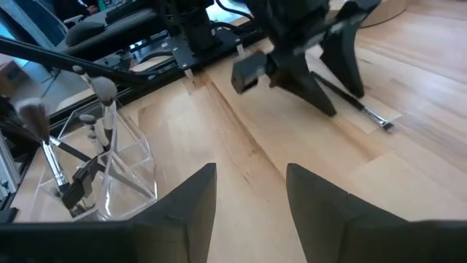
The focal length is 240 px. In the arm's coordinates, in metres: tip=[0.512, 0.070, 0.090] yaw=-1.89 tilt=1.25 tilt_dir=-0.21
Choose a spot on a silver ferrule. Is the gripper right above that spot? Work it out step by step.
Silver ferrule: pixel (373, 116)
Spot straight below the gripper: (291, 260)
Offset right in the picture ≈ 0.110 m
Offset up in the picture ≈ 0.124 m
Picture right, in the arm's axes = (cos(yaw), sin(yaw)) = (cos(-1.89), sin(-1.89)) = (-0.314, -0.949)
Picture up, in the arm's axes = (-sin(yaw), cos(yaw)) = (0.949, -0.314)
Move = offset right × picture right + offset up × picture up = 0.110 × (-0.314, -0.949) + 0.124 × (0.949, -0.314) = (0.083, -0.143) m
Target = tip + move = (0.512, 0.070) + (0.083, -0.143) = (0.595, -0.073) m
Length of the move = √(0.083² + (-0.143)²) = 0.165 m
Lined up (within 0.02 m)? 0.165 ≥ 0.02, so no
